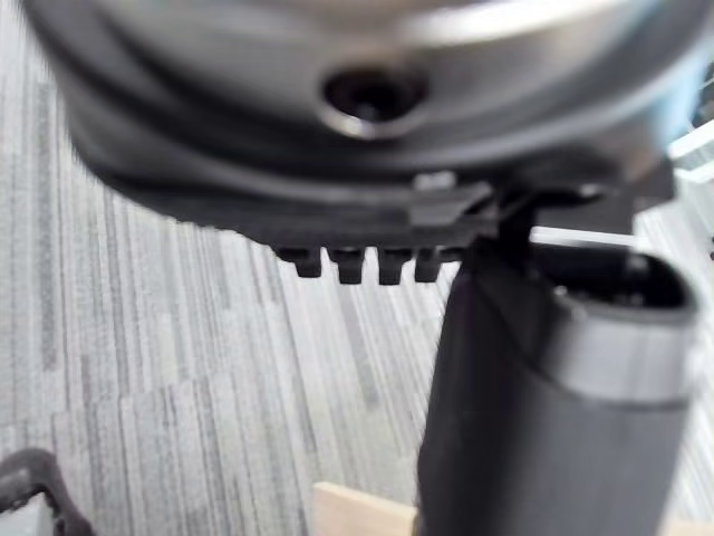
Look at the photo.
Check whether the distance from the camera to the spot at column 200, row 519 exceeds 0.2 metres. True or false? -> true
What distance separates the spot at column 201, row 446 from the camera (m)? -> Estimated at 0.435 metres.
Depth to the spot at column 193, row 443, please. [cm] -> The depth is 43.2 centimetres.
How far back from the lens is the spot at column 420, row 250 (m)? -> The camera is 0.091 metres from the spot at column 420, row 250.
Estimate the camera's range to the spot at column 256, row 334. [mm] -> Around 511 millimetres.
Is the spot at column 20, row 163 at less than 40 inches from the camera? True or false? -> true
